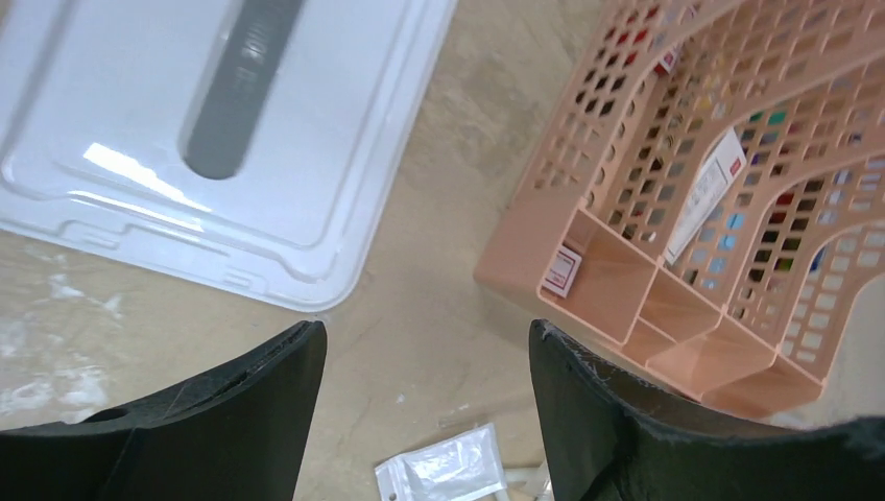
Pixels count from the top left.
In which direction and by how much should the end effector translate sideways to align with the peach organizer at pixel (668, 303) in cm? 18.9 cm to the right
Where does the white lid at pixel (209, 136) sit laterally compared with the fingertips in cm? 13.4 cm to the left
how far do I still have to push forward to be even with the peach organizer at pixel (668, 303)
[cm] 13.8 cm
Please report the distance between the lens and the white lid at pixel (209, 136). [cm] 26.3 cm
